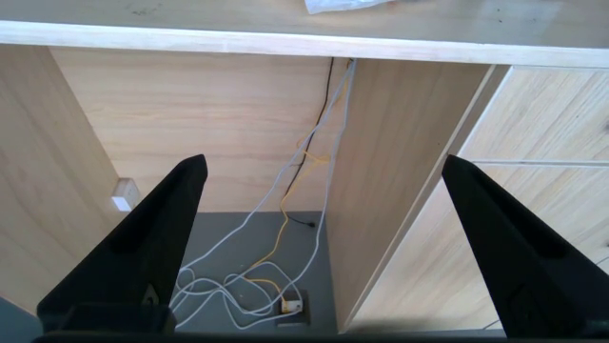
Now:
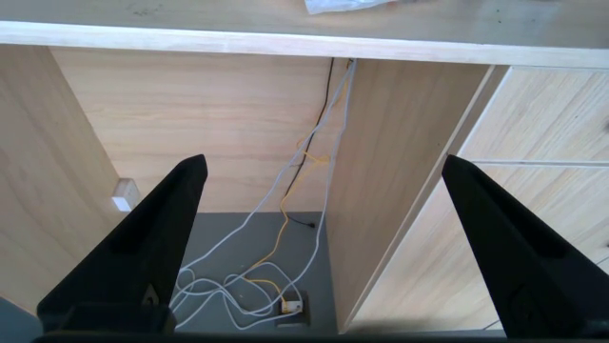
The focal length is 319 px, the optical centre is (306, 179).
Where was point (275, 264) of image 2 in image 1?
[275, 263]
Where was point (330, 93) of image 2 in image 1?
[330, 93]
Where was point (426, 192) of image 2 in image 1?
[427, 192]
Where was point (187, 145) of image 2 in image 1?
[187, 144]
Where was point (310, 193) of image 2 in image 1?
[310, 193]
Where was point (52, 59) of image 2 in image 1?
[52, 59]
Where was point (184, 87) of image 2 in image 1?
[183, 86]
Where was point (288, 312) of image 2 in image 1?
[288, 311]
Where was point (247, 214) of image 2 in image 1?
[247, 214]
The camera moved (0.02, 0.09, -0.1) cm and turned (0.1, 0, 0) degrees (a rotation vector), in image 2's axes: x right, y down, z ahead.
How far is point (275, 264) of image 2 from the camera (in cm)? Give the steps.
Match in image 1: (275, 263)
Lens distortion: small
Corrected for the turn = (275, 263) rotated by (-0.1, 0, 0) degrees = (275, 264)
Shift in x = 275 - 275 = 0 px, too small to triangulate
Depth: about 109.9 cm
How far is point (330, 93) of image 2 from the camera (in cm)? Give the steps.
Match in image 1: (330, 93)
Lens distortion: small
Corrected for the turn = (330, 93) rotated by (-0.1, 0, 0) degrees = (330, 94)
Shift in y = 94 - 93 = 1 px, too small to triangulate
Depth: about 83.6 cm
